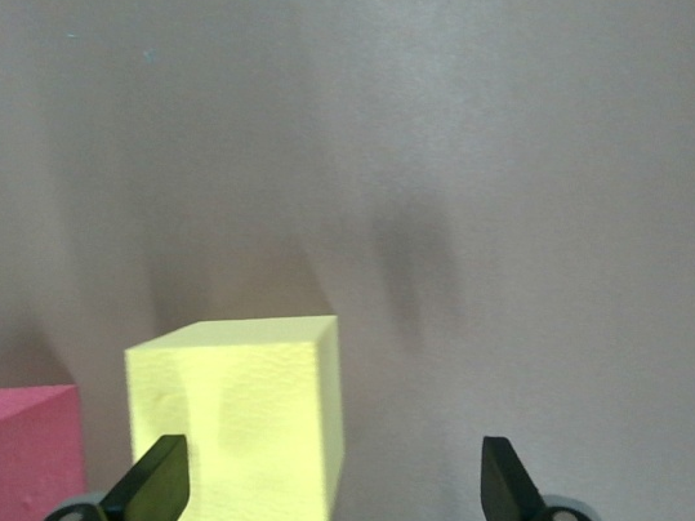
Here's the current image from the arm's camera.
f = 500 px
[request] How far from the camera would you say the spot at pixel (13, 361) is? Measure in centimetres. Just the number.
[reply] 22.5
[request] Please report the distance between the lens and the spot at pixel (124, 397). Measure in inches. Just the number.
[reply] 8.7
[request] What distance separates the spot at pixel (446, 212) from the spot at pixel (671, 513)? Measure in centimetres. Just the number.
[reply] 16.3
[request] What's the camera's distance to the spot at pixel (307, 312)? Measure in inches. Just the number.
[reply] 8.5
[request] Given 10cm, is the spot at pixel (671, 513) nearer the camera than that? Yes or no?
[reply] no
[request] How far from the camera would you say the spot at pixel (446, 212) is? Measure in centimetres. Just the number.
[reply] 21.1
